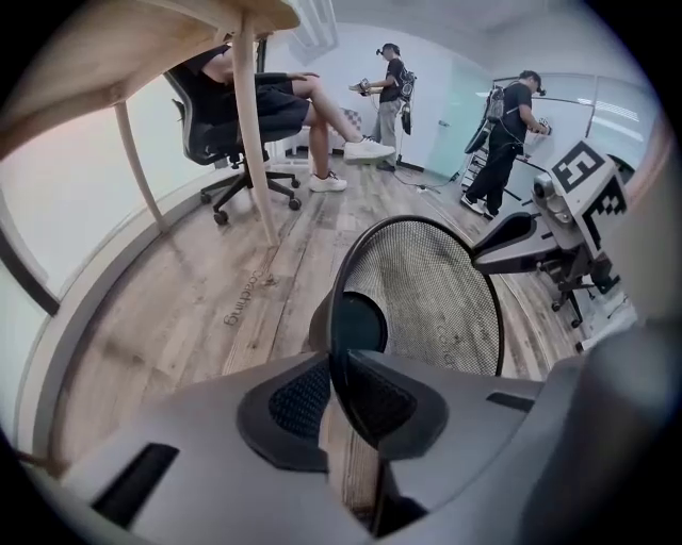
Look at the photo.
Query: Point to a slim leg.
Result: <250, 139>
